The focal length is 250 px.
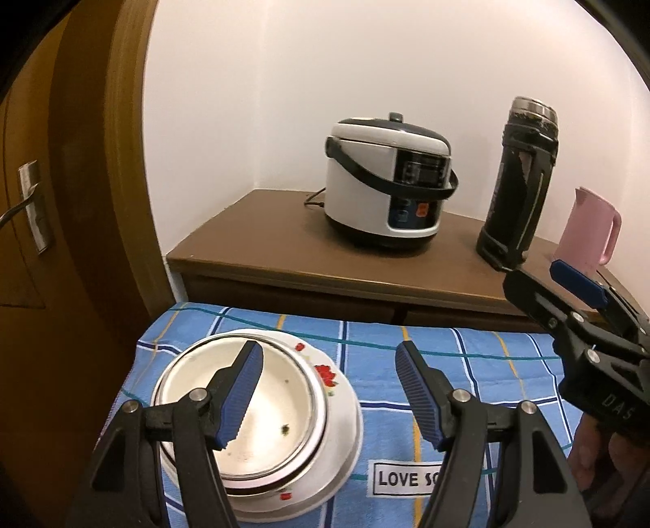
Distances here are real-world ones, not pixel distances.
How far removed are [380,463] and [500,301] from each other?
0.976 feet

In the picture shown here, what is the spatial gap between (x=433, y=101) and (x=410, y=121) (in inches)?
3.66

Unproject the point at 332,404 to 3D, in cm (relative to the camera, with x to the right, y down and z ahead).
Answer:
(0.4, 11.0, 20.2)

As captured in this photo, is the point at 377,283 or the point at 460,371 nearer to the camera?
the point at 460,371

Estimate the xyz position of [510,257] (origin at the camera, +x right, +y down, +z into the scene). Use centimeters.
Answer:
(33.9, -4.1, 37.1)

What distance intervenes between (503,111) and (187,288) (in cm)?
89.3

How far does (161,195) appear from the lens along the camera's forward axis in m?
0.303

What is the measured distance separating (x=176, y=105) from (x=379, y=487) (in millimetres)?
544

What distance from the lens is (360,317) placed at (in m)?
0.372

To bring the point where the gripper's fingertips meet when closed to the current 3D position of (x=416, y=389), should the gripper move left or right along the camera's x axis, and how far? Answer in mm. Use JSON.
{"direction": "right", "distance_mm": 35}

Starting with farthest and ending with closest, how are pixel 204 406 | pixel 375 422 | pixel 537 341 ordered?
pixel 537 341 > pixel 375 422 > pixel 204 406

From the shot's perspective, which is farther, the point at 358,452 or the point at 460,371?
the point at 460,371

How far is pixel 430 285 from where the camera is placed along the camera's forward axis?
338 mm

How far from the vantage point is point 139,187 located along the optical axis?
0.805 feet

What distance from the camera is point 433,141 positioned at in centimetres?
29.5

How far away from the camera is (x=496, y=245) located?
1.278 ft

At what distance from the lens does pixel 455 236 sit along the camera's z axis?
1.658 ft

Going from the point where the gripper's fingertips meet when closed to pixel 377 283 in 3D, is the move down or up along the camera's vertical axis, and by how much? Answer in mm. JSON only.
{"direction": "up", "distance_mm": 30}

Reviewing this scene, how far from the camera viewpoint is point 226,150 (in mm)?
464

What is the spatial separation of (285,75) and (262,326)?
2.051 ft

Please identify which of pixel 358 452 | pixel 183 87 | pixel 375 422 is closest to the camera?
pixel 358 452

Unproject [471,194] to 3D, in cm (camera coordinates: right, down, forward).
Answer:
(42.4, -25.1, 61.4)

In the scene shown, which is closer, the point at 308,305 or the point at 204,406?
the point at 204,406

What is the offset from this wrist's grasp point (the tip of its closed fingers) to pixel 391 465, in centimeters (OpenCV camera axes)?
(5.9, 13.3, 4.4)

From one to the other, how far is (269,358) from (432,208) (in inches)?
12.79

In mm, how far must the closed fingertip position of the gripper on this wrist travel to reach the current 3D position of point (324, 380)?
107

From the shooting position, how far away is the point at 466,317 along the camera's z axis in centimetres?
34.7
